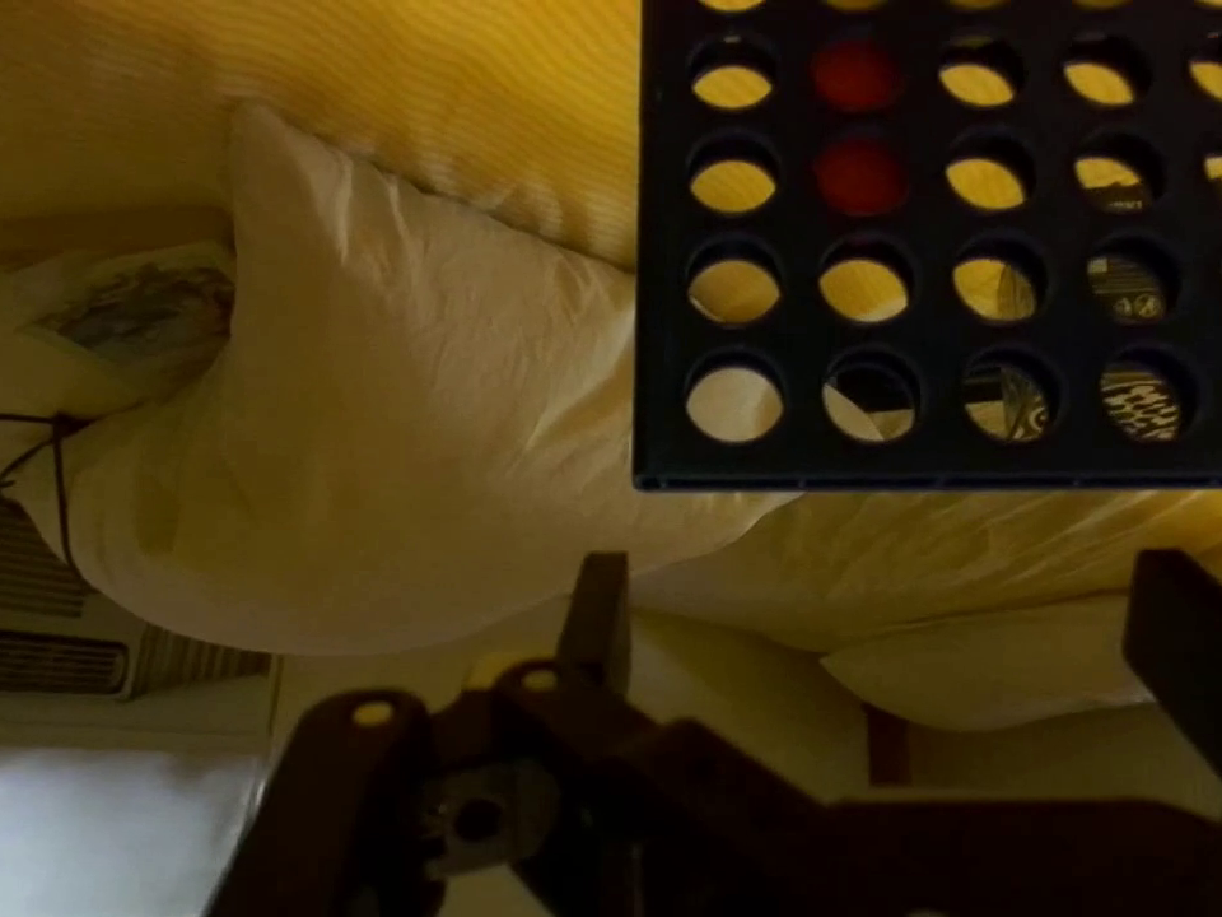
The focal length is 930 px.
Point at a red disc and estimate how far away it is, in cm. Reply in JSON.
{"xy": [861, 170], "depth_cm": 25.1}
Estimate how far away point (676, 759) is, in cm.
9.4
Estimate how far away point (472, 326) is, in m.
0.496
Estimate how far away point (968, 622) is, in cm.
154.4
